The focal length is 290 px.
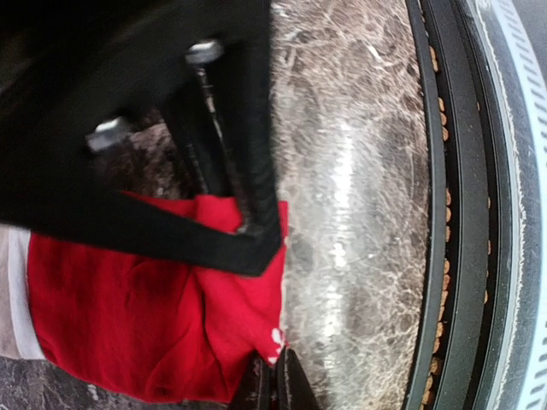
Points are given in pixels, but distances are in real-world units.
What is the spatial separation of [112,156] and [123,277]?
0.051 m

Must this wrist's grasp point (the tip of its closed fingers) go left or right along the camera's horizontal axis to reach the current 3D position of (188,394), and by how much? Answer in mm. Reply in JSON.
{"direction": "left", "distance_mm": 31}

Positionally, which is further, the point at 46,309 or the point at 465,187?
the point at 465,187

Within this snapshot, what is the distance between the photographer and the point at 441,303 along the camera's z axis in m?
0.116

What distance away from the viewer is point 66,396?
0.303 ft

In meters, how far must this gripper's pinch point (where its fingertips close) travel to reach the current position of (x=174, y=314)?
0.037

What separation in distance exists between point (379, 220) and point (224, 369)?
83 mm

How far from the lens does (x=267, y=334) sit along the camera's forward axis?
8.4 cm

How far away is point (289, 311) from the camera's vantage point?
4.19 inches

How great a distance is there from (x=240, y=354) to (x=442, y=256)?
9.5 cm

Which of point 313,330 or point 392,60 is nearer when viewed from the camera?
point 313,330

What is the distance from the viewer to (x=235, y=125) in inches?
2.46

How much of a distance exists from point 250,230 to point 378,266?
0.205ft

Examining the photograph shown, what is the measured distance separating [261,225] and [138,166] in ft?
0.211

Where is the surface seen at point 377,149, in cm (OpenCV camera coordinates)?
(4.8, -2.5, 12.0)

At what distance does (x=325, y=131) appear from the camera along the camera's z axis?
120 millimetres

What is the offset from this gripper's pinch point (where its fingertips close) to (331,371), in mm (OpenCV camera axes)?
(24, 15, 13)

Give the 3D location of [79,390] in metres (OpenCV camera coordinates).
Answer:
(-0.083, 0.082, 0.094)

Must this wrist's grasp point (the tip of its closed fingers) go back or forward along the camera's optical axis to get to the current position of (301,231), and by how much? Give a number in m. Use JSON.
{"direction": "forward", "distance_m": 0.022}

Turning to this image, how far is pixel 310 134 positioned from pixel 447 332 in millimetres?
112

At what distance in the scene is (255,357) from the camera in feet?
0.264

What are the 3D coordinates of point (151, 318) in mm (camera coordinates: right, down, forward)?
(-42, 41, 96)

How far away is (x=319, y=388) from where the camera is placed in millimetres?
102

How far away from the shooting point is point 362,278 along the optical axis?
0.111 meters
